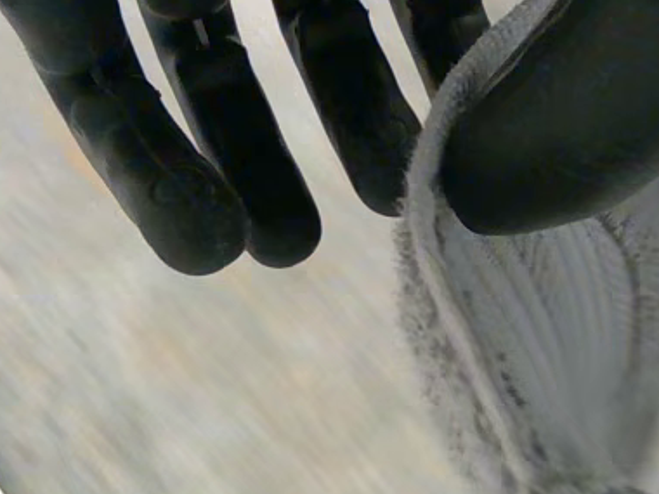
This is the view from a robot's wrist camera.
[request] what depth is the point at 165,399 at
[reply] 590 mm
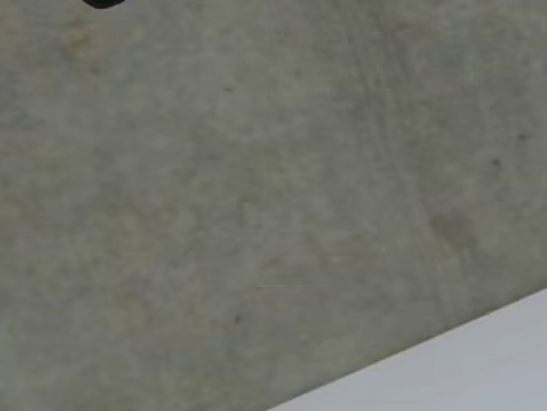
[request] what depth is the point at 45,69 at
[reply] 663 mm
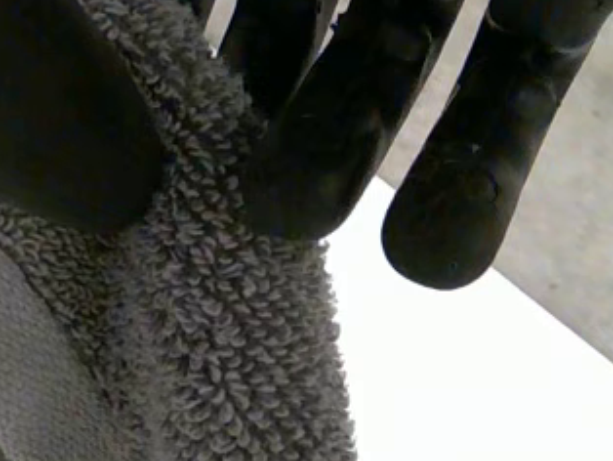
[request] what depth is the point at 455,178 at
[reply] 112 mm
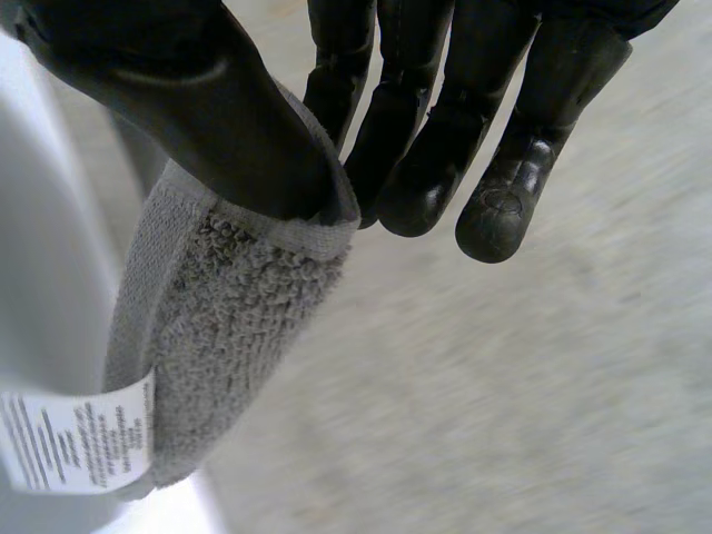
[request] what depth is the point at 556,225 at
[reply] 563 mm
